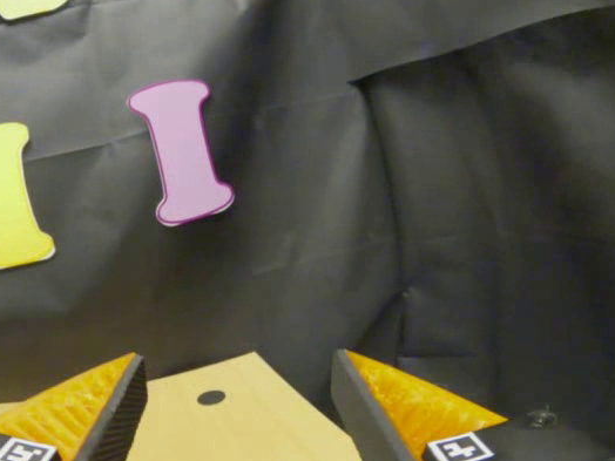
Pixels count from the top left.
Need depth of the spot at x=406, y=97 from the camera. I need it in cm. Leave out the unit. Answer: 77.4
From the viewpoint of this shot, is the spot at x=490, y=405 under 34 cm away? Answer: No.
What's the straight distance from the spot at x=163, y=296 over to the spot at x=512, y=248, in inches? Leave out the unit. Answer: 28.7
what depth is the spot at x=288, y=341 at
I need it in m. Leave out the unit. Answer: 0.829
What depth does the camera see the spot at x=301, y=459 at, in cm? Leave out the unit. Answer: 43.2
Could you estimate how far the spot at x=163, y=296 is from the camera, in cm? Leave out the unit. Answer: 69.2
